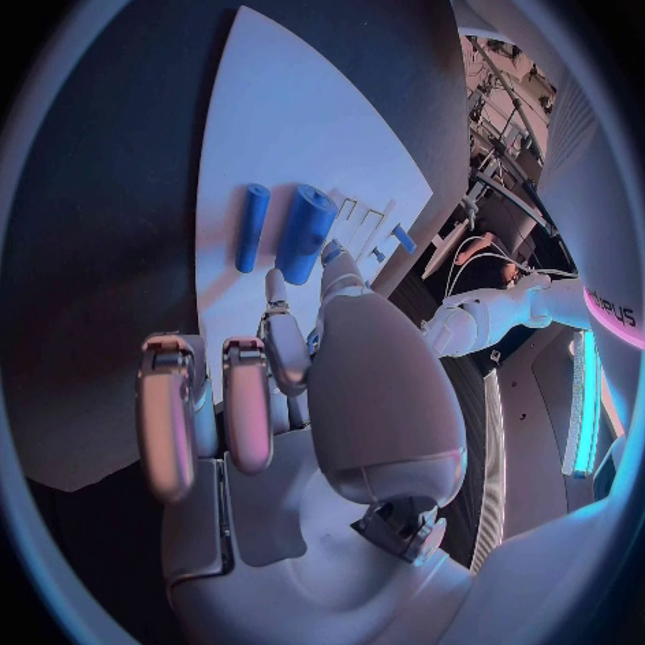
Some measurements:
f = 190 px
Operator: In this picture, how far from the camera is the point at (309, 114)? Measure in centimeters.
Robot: Approximately 8.5 centimeters
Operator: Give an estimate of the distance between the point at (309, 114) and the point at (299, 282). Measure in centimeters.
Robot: Approximately 10.1 centimeters
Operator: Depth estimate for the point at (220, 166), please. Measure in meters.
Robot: Approximately 0.076 meters
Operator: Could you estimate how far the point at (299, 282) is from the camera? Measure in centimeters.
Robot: Approximately 15.1 centimeters
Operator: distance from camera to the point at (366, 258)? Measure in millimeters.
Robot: Approximately 287 millimeters
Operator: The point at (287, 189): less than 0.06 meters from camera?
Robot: No
